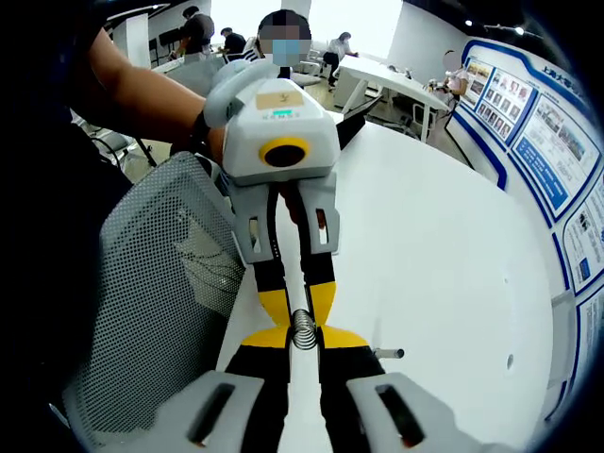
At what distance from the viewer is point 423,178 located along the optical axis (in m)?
0.43

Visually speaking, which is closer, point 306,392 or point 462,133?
point 306,392

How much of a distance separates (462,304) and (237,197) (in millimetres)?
388

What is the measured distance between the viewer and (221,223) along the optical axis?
0.23 m

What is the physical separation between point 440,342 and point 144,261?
400 mm

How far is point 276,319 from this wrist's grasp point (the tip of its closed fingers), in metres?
0.03

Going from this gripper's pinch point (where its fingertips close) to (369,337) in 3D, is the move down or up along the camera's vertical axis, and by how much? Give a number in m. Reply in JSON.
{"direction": "down", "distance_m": 0.075}

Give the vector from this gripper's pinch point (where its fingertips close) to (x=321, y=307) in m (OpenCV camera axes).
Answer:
(0.008, -0.006, 0.015)

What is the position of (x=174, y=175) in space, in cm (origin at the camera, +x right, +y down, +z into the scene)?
(-13.0, -5.7, 16.0)

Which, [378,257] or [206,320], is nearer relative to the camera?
[206,320]

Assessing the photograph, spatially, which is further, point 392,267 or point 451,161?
point 451,161

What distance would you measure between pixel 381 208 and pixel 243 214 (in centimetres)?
28.2

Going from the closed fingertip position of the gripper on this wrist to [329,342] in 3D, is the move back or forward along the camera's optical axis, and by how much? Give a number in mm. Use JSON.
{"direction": "back", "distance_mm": 40}

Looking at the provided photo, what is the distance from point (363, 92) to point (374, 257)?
2.31m

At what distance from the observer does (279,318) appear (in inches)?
5.38

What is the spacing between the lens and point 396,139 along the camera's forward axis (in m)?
0.53

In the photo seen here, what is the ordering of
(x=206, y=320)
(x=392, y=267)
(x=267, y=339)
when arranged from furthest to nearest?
(x=392, y=267)
(x=206, y=320)
(x=267, y=339)

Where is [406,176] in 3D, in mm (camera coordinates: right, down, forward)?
(239, -133, 418)

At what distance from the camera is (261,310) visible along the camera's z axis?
0.757ft

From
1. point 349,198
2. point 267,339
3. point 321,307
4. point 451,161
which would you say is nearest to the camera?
point 267,339

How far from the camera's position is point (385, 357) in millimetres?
180

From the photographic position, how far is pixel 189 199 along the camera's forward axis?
7.25 inches

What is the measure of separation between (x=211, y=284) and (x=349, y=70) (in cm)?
194.6

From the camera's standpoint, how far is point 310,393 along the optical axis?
0.591ft

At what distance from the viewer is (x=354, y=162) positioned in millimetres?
414

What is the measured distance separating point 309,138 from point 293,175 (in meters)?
0.04

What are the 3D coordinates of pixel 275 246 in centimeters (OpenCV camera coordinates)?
(-2.3, 1.0, 14.8)
